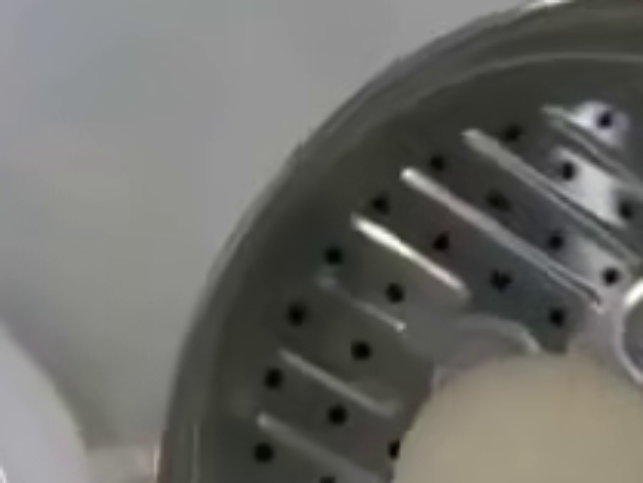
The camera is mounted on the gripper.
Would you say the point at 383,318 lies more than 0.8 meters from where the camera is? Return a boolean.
false
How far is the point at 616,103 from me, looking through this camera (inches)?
approximately 14.0 inches
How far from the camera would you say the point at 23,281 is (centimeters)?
approximately 49.1 centimeters
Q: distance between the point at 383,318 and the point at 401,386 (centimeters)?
approximately 2.4 centimeters
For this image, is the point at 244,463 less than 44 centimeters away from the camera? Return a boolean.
true
